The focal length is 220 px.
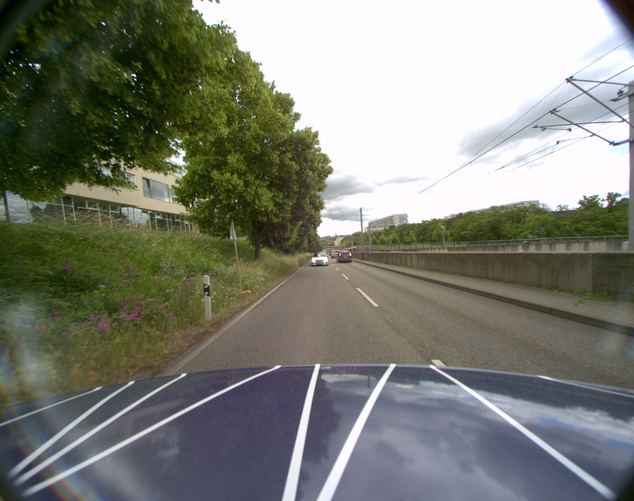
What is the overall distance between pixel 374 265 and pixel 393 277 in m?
8.37

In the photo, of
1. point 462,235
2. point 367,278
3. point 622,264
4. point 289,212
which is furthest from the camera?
point 462,235

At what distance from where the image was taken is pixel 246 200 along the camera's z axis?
1188 cm

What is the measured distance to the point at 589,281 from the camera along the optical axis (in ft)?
17.6

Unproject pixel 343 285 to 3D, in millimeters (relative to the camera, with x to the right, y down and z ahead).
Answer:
(1207, 1572, 10653)

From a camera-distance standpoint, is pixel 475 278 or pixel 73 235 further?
pixel 475 278

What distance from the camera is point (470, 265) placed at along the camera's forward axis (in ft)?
30.8

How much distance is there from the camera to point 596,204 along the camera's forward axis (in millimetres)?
45210

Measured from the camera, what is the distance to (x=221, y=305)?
6615mm

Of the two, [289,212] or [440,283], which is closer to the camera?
[440,283]

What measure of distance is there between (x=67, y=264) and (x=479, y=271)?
1327cm

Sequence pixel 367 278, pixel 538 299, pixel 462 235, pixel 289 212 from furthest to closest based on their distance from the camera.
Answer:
pixel 462 235 > pixel 289 212 > pixel 367 278 > pixel 538 299

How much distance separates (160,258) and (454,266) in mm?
12657

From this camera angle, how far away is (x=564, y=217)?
46.0 m

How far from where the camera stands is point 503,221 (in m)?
59.7

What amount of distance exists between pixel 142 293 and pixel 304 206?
10.3 metres

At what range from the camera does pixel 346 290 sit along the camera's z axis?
936cm

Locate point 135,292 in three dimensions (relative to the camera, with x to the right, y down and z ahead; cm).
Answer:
(-480, 103, 583)

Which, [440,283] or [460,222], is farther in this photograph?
[460,222]

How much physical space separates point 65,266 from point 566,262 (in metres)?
12.6

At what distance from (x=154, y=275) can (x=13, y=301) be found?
12.4 ft

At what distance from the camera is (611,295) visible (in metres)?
4.99

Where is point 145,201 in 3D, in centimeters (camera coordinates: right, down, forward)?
(-1776, -524, 2288)
